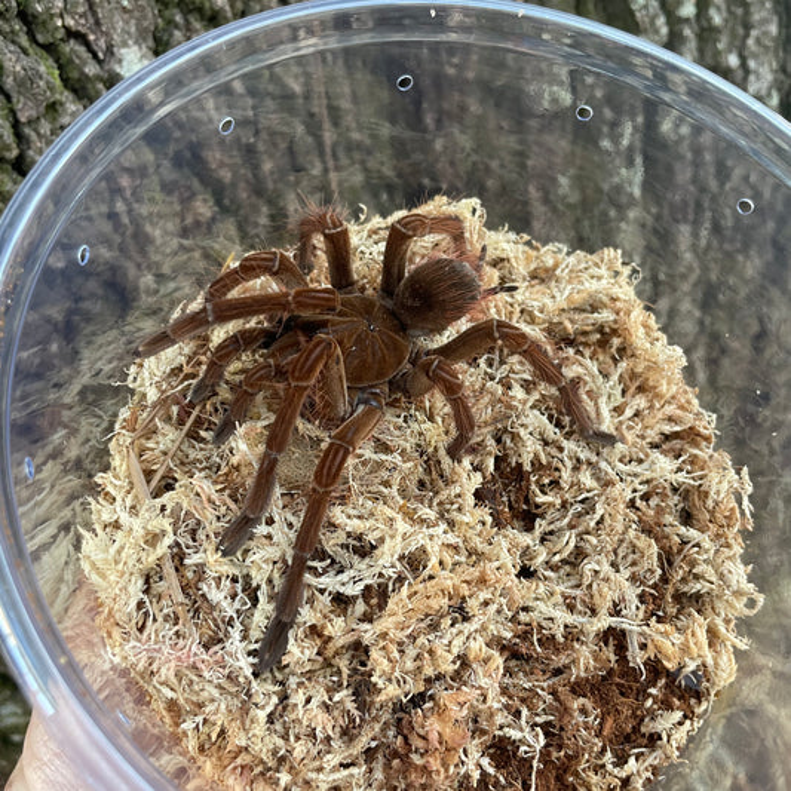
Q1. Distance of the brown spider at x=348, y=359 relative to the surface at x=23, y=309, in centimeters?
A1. 7.3 cm

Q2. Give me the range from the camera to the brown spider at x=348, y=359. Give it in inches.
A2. 10.6 in

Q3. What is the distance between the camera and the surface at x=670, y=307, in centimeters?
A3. 31.4 cm

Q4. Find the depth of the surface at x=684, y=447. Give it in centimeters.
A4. 28.9 cm

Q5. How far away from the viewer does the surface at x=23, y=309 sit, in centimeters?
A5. 25.0 cm

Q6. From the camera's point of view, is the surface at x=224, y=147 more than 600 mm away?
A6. no

